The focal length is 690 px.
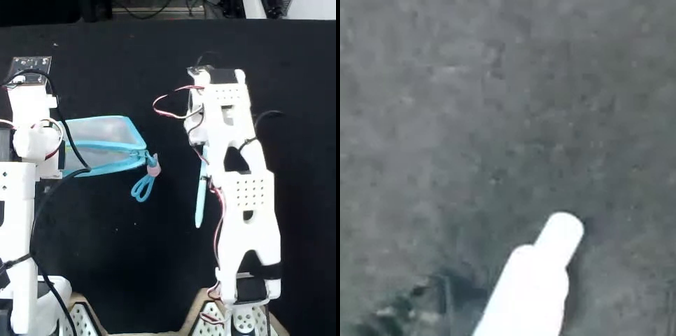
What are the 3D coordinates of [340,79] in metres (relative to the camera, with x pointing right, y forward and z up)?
(-0.024, 0.103, 0.013)

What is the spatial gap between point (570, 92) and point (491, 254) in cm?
3.2

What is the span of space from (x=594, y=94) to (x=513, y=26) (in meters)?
0.015

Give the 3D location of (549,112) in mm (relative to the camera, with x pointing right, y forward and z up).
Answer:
(6, 103, 8)

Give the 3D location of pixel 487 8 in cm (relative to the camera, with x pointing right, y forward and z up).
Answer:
(-0.3, 9.6, 2.2)

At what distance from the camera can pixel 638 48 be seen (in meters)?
0.097

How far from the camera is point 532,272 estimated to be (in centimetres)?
11.6

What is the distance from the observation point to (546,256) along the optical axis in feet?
0.377

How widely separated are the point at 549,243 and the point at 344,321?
0.141 ft

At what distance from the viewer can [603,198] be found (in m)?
0.110

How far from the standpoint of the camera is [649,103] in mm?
101

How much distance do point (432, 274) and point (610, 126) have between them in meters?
0.041

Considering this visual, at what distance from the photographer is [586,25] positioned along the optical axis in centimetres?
9.6

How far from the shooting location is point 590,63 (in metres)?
0.099

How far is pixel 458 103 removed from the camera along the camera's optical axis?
10.4cm

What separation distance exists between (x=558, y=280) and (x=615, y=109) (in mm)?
32

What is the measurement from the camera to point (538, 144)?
106 millimetres
